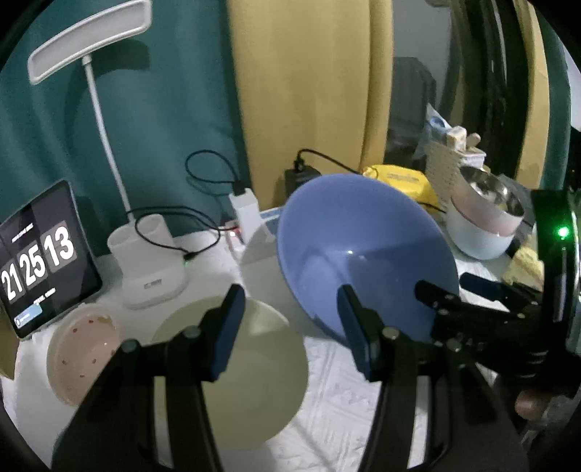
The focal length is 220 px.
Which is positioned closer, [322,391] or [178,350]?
[178,350]

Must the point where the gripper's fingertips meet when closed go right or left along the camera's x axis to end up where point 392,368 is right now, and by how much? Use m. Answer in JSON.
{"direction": "right", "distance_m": 0.033}

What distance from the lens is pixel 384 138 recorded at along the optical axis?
0.319 meters

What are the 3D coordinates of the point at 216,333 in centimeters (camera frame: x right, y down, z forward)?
(-2.8, 3.8, 7.7)

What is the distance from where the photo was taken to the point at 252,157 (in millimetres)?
286

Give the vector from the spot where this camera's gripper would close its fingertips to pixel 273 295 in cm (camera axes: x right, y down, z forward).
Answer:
(-1.7, 3.3, 11.1)

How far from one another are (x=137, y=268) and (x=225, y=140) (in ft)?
0.712

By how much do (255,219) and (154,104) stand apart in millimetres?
200

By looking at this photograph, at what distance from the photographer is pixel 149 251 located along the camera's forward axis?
243 millimetres

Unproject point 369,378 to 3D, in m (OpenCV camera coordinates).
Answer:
(0.029, 0.051, 0.064)

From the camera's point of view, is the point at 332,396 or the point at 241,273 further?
the point at 241,273

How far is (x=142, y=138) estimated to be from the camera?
0.718 ft

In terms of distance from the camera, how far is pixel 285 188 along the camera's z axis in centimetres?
32.6

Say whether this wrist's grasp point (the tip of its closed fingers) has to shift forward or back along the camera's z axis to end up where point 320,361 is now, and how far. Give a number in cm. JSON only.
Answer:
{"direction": "forward", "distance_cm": 4.5}

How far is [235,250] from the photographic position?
274mm

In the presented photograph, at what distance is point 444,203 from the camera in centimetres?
31.5

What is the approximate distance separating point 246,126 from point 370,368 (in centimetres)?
28.0

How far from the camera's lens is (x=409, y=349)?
6.3 centimetres

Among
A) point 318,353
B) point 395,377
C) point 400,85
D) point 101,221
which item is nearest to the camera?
point 395,377

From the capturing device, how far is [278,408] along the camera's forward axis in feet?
0.336

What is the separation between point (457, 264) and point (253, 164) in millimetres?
316

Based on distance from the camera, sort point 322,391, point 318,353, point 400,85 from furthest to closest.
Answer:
point 400,85
point 318,353
point 322,391

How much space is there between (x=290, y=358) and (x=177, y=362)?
9.5cm

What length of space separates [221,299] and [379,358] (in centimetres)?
13.0

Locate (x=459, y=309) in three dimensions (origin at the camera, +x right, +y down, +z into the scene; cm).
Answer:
(11.0, 4.8, 10.7)

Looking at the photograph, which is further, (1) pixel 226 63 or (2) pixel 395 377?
(1) pixel 226 63

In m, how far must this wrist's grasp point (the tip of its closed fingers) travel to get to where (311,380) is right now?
0.098
